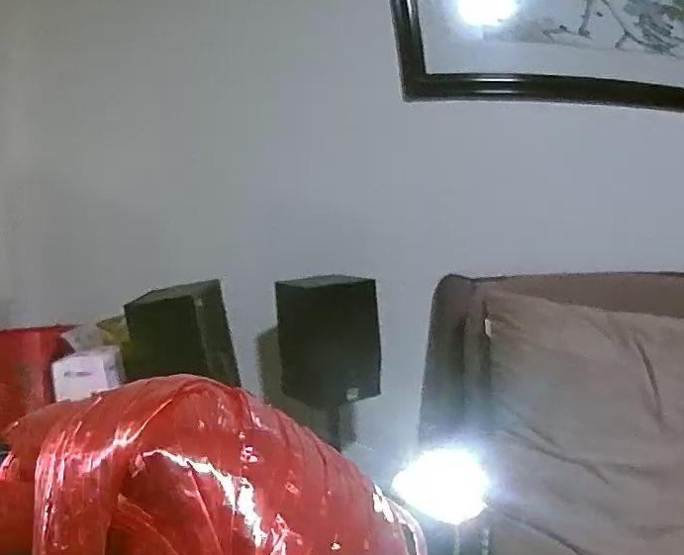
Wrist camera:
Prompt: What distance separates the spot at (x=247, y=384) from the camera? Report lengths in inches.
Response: Approximately 50.0 inches.

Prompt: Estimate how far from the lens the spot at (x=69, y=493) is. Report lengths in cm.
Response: Approximately 9.4 centimetres.

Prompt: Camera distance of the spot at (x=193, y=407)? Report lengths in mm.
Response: Approximately 109 millimetres.

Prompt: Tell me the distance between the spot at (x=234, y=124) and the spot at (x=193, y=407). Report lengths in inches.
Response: Approximately 48.0 inches.

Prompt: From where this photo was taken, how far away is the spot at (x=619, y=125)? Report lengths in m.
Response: Approximately 1.199 metres.

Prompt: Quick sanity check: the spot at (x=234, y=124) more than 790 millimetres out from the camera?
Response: Yes.

